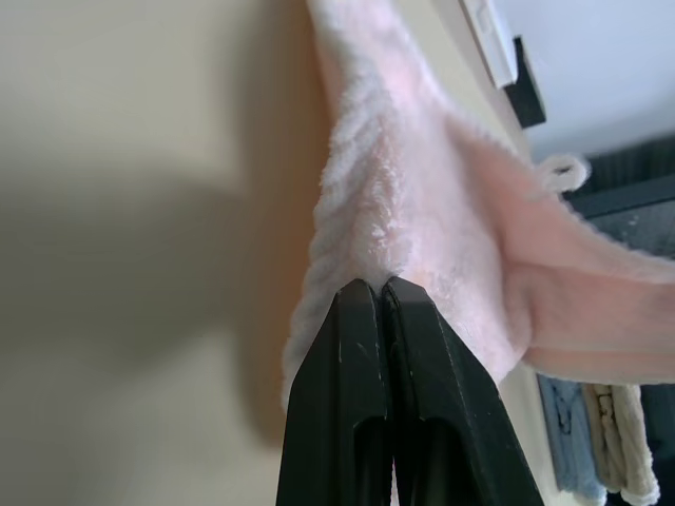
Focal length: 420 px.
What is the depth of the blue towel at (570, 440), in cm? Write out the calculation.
Physical span ≈ 3.7 cm
Endpoints: (551, 445), (590, 435)
Span in the image = √((590 - 551)² + (445 - 435)²) = 40 px
Depth = focal length × physical span / span in the image = 420 × 3.7 / 40 = 38.9 cm
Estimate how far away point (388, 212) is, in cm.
10.3
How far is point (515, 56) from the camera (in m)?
0.589
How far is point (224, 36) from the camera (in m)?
0.119
